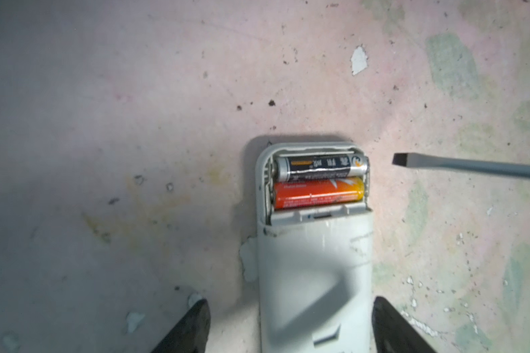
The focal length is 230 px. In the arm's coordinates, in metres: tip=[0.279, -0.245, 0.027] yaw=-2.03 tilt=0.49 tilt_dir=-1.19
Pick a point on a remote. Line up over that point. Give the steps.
Remote: at (314, 271)
Where the gripper would land: (287, 308)
Offset right in the image ≈ 0.011 m
Offset up in the image ≈ 0.013 m
Image right, in the arm's axes = (cos(yaw), sin(yaw)) = (cos(-2.03), sin(-2.03)) = (-0.443, -0.896)
Image up, in the arm's axes = (-sin(yaw), cos(yaw)) = (0.896, -0.443)
Move = offset right × image right + offset up × image up = 0.011 × (-0.443, -0.896) + 0.013 × (0.896, -0.443) = (0.007, -0.016) m
New position = tip + move = (0.279, -0.245) + (0.007, -0.016) = (0.286, -0.261) m
Distance to move = √(0.007² + (-0.016)²) = 0.017 m
Lined up already (within 0.02 m)? 0.017 < 0.02, so yes
